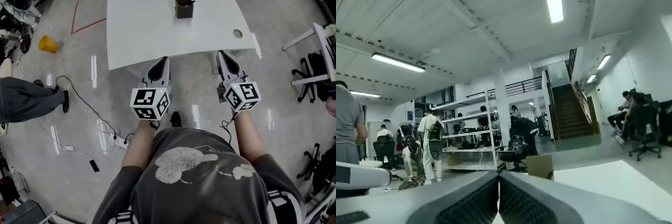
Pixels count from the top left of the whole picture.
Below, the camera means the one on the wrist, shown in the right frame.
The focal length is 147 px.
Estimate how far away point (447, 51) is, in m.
3.166
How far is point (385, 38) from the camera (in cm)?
225.0
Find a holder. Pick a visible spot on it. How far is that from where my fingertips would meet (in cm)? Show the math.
Where the fingertips would meet: pixel (489, 170), depth ≈ 10.7 cm
Holder: pixel (537, 166), depth ≈ 42.6 cm
Ahead = object depth − fingertip depth = 42.6 − 10.7 = 31.9 cm
Right of the fingertips ≈ 12.7 cm
Down from the fingertips ≈ 15.1 cm
Straight-line distance = √(ahead² + right² + down²) = √(31.9² + 12.7² + 15.1²) = 37.5 cm
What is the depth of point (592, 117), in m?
4.255
